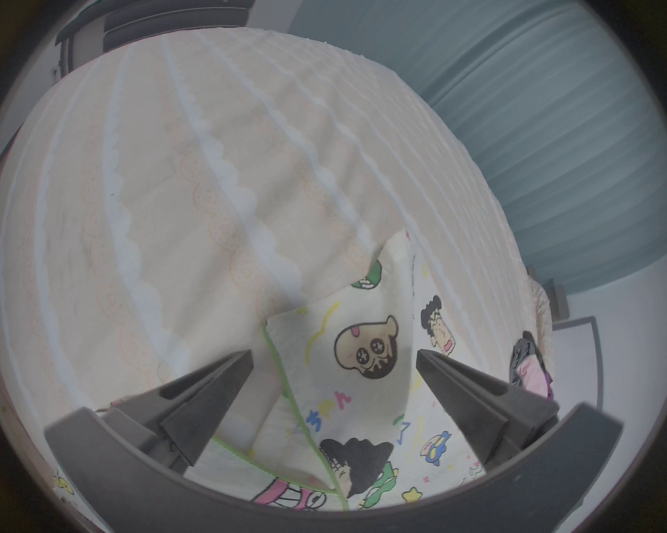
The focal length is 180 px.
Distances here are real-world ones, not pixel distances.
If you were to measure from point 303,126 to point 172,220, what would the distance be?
151 mm

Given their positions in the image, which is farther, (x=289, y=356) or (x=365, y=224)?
(x=365, y=224)

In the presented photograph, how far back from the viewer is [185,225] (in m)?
0.087

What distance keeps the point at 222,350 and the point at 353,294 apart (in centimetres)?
8.6

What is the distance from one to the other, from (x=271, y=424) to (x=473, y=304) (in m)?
0.284

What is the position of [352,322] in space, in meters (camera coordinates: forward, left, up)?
(0.112, -0.012, -0.036)

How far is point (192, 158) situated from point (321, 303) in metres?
0.136

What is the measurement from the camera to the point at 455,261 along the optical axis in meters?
0.222

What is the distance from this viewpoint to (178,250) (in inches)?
3.22

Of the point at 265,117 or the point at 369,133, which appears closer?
the point at 265,117

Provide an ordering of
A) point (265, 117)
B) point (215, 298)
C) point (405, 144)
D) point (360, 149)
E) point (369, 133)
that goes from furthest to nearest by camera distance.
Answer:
1. point (405, 144)
2. point (369, 133)
3. point (360, 149)
4. point (265, 117)
5. point (215, 298)

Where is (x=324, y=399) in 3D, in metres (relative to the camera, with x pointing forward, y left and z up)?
(0.092, 0.005, -0.079)

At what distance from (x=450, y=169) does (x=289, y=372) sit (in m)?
0.508

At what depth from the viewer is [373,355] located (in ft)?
0.371

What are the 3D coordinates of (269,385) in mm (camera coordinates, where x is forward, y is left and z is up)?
(84, 34, -65)

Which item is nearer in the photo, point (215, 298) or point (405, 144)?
point (215, 298)

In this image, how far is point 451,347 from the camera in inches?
6.66

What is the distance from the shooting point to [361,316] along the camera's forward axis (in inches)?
4.63

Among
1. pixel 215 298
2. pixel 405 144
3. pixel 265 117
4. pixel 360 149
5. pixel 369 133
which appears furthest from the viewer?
pixel 405 144

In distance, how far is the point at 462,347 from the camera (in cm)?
18.1

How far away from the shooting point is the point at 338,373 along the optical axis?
0.099m

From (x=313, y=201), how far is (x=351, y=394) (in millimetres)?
139

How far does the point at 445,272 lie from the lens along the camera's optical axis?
19.9 centimetres
